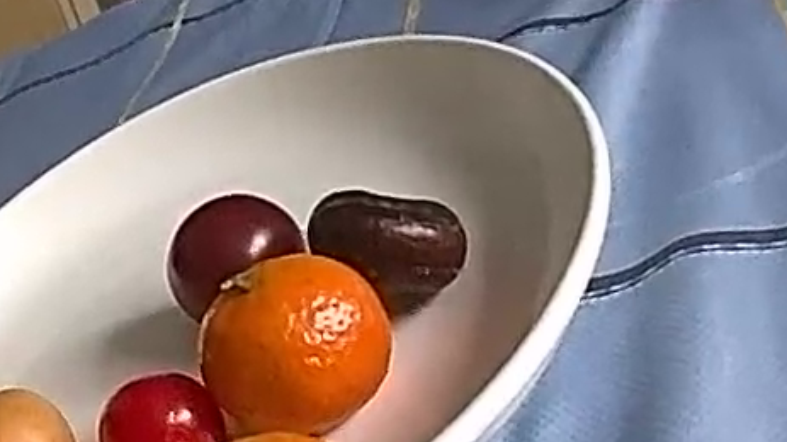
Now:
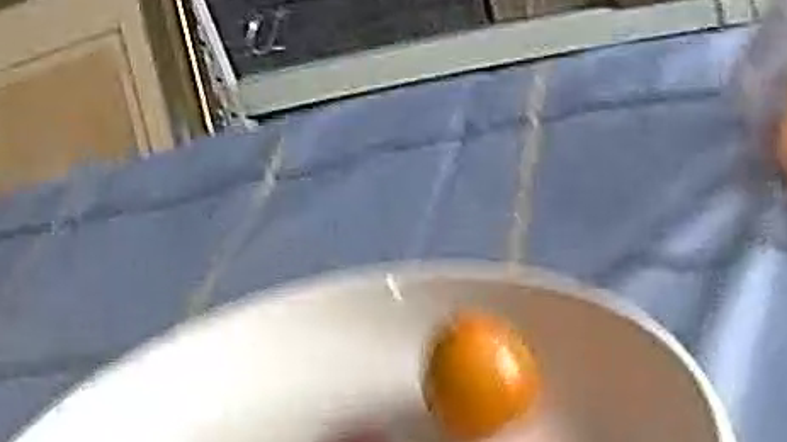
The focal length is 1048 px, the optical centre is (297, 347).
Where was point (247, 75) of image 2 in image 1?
out of view
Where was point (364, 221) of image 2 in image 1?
[266, 43]
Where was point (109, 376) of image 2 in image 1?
[13, 202]
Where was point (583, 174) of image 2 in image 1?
out of view
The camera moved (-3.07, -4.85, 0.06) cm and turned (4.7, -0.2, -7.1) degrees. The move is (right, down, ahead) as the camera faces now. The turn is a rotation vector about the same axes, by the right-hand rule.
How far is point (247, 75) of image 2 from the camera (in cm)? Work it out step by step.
Match in image 1: out of view, so can't triangulate
Depth by eye ≈ 147.9 cm
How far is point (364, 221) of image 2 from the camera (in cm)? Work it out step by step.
Match in image 1: (266, 43)
Lens distortion: too large to triangulate
Depth by eye ≈ 52.0 cm
